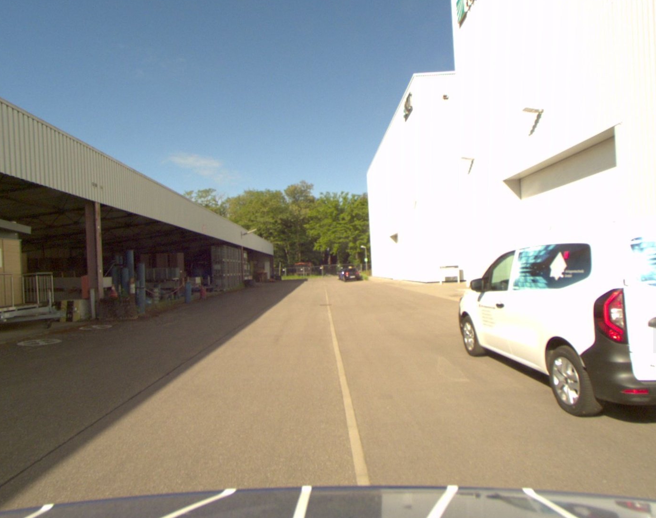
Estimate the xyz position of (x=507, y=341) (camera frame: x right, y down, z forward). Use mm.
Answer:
(2140, 997, 5271)

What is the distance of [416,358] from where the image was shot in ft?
25.4

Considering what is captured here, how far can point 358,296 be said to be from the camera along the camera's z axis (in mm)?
24026

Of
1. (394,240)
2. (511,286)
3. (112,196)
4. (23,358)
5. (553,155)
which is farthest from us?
(394,240)

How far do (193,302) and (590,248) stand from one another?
2071 centimetres

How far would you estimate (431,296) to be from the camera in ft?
68.5

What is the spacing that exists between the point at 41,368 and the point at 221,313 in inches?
344

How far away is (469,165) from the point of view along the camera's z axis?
66.7ft

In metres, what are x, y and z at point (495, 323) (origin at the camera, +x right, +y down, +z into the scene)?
(2.11, 0.83, 5.57)

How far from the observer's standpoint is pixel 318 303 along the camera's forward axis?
21446 millimetres

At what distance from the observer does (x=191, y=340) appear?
10095 millimetres

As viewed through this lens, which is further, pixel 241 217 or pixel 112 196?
pixel 241 217

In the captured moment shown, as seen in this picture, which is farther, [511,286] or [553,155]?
[553,155]

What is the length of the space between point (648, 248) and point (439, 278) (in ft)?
88.0

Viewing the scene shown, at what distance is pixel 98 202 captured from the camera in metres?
13.9

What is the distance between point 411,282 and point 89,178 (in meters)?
26.4

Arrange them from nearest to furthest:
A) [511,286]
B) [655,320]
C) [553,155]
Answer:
[655,320], [511,286], [553,155]

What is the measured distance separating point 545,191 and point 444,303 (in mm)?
5345

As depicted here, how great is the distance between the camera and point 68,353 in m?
8.77

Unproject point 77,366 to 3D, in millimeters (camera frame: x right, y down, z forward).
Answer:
(-4566, 1945, 7556)

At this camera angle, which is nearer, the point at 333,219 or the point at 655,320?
the point at 655,320

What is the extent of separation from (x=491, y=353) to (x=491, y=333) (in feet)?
0.87

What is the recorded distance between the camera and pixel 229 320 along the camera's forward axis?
1402 cm
